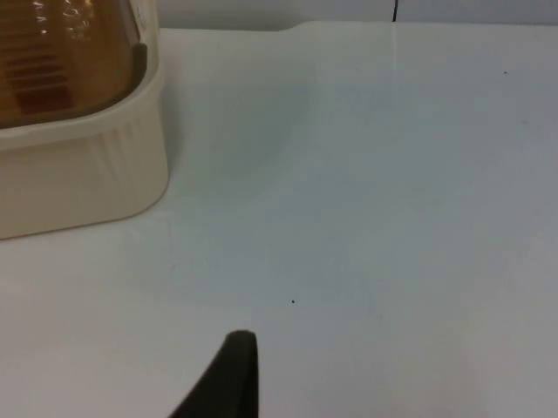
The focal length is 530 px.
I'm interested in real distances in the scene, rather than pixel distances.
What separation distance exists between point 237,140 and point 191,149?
1.90 inches

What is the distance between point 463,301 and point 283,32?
0.445 meters

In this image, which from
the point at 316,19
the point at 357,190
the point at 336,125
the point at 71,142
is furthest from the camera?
the point at 316,19

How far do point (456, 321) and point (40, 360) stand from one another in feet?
1.004

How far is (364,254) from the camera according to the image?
0.446 meters

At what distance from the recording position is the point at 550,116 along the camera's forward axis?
1.868 ft

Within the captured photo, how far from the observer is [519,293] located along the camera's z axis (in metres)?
0.419

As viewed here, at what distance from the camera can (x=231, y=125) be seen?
56.9 cm

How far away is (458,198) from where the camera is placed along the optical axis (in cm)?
49.0

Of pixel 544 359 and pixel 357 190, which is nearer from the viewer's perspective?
pixel 544 359

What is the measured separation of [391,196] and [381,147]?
0.070m

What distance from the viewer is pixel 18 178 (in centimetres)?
39.7

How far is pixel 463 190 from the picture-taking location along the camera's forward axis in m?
0.498

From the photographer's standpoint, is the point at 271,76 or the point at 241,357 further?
the point at 271,76

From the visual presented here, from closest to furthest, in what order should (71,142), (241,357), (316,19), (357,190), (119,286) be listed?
(241,357) → (71,142) → (119,286) → (357,190) → (316,19)

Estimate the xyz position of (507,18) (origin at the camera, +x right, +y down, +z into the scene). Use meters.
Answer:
(0.304, -0.273, 0.710)

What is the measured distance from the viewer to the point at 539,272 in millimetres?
433

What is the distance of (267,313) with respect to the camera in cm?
40.9

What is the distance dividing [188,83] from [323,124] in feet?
0.570

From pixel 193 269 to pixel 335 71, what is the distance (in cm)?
32.7

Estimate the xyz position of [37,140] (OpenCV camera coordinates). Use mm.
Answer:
(-160, -56, 358)

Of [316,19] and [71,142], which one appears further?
[316,19]

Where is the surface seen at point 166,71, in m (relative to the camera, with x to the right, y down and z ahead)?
(-0.134, -0.184, 0.643)
